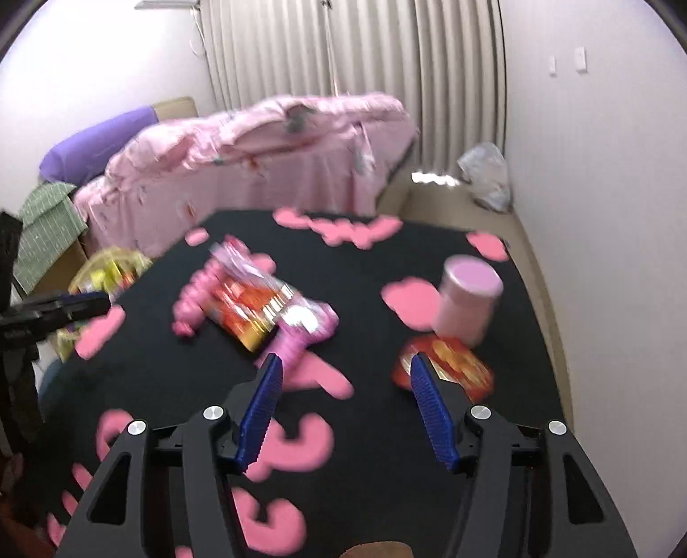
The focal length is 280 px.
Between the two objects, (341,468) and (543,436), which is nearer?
(543,436)

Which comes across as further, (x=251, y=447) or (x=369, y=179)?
(x=369, y=179)

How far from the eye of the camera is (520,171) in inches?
53.82

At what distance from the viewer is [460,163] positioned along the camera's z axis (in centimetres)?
162.8

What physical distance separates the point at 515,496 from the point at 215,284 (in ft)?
1.130

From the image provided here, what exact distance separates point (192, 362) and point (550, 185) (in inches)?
53.29

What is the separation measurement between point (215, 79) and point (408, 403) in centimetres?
325.3

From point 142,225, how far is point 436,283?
43.72 inches

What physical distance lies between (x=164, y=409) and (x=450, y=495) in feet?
0.755

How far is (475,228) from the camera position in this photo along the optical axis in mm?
1399

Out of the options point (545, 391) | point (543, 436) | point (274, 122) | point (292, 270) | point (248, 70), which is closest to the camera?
point (543, 436)

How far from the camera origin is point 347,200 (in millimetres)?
641

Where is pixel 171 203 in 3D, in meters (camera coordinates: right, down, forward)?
(-0.559, -0.253, 0.753)

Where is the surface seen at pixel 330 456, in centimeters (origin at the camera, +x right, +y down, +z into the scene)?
(-0.9, 12.0, 16.0)

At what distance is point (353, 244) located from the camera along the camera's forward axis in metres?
0.381

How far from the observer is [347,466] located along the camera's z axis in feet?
0.506

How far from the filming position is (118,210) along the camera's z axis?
901mm

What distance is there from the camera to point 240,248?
32.0 centimetres

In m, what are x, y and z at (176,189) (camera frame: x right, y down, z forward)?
(-0.518, -0.282, 0.713)

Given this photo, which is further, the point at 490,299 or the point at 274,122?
the point at 274,122

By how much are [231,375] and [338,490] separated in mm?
130

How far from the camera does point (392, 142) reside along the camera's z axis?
102.4 cm

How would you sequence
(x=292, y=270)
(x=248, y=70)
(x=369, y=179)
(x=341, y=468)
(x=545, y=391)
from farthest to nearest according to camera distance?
(x=248, y=70)
(x=369, y=179)
(x=292, y=270)
(x=545, y=391)
(x=341, y=468)
